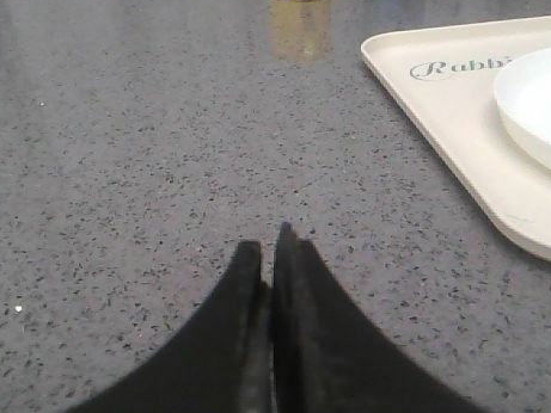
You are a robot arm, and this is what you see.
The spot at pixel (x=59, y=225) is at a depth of 27.3 centimeters.
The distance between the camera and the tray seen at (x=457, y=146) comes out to 31.1 centimeters.
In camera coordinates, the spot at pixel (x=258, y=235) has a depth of 25.8 centimeters.
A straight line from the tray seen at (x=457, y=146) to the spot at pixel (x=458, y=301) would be 11.7 centimeters long.
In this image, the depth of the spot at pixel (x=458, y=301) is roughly 21.9 centimeters.
